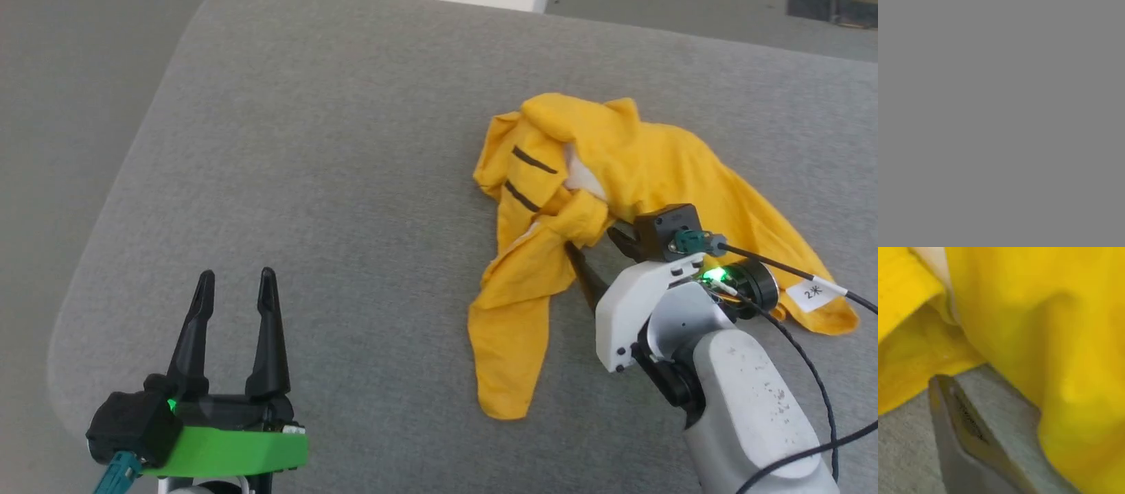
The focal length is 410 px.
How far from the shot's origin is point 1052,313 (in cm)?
10.4

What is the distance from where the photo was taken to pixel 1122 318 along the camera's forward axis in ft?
0.36

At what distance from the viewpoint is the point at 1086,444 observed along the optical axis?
0.12 metres

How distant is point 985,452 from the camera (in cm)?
8.7

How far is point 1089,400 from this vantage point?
0.11 meters

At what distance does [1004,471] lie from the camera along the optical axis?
0.08 m

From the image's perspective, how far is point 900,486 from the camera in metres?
0.12

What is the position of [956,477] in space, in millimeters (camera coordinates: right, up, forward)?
(-9, -22, 90)

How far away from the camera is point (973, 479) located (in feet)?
0.28

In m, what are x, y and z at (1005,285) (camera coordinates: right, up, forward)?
(0.001, 0.019, 0.100)

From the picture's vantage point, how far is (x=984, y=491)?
0.266 ft

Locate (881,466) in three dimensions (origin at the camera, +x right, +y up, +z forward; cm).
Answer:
(-3.3, -2.9, 12.0)
